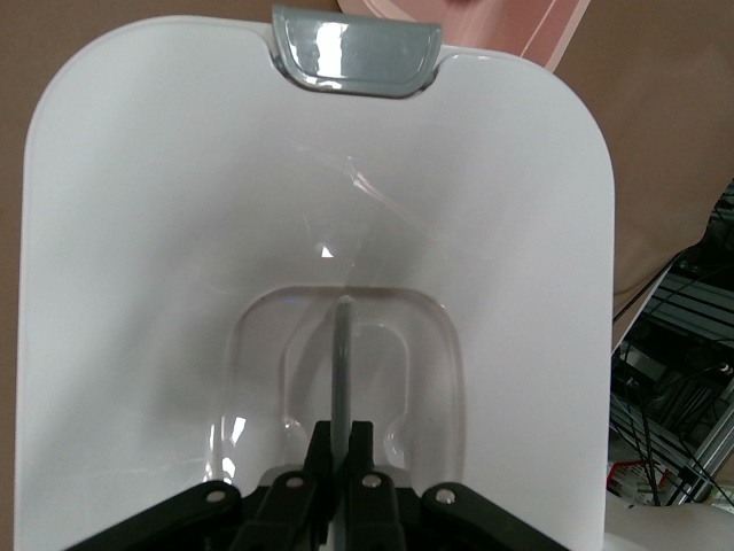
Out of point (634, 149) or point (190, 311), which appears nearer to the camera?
point (190, 311)

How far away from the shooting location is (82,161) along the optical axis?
0.511 ft

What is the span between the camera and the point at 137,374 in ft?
0.566

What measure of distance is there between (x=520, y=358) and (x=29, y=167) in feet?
0.659

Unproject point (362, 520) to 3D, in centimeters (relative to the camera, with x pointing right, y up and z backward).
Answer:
(-0.2, -5.1, -9.4)

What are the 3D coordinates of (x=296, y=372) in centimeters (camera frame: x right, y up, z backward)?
(-3.1, -3.8, -18.5)

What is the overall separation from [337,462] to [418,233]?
9.5cm

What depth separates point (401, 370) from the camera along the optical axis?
192mm

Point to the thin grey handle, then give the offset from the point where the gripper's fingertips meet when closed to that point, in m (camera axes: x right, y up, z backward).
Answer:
[341,357], offset (0.000, 0.034, 0.002)

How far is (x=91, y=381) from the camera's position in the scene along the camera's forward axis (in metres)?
0.165

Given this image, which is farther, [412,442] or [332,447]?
[412,442]

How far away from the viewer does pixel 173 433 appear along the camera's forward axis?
0.178 meters

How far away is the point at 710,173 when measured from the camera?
2.504 feet

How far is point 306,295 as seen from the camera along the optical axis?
7.26 inches

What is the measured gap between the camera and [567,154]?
0.184 meters

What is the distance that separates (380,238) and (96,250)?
10.7cm

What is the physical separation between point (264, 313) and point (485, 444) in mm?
112

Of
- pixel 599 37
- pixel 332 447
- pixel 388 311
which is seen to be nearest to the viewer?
pixel 332 447
